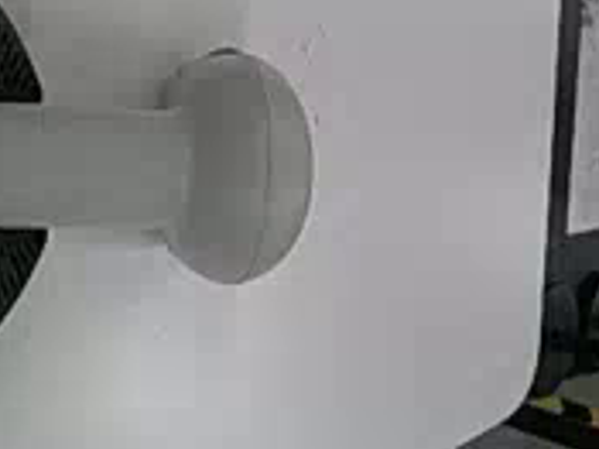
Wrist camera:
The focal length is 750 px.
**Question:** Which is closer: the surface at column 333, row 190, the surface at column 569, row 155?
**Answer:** the surface at column 333, row 190

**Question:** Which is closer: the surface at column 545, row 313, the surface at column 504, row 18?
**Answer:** the surface at column 504, row 18

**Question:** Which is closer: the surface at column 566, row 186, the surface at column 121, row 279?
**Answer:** the surface at column 121, row 279

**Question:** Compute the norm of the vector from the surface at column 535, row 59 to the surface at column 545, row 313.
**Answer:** approximately 1822 mm

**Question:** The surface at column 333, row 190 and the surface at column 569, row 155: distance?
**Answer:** approximately 2044 mm

